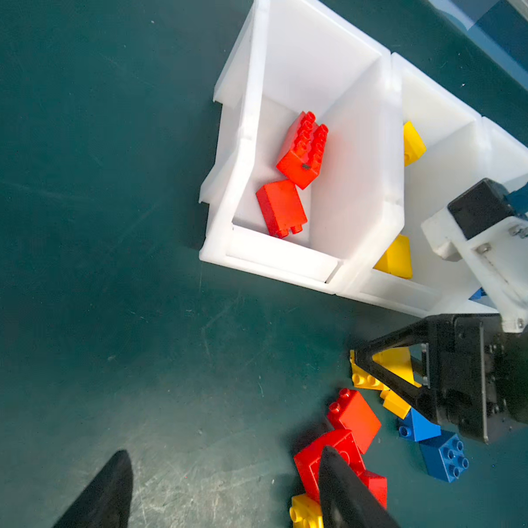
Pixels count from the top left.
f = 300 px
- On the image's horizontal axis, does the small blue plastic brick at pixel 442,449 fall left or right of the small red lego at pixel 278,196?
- right
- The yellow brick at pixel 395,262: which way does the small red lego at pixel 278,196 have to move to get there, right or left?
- right
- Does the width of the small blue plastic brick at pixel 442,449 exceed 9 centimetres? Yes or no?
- no
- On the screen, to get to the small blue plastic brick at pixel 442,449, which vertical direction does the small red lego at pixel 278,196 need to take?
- down
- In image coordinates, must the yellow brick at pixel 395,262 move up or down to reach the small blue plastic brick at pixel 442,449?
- down
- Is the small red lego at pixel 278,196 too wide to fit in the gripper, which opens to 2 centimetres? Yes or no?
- yes
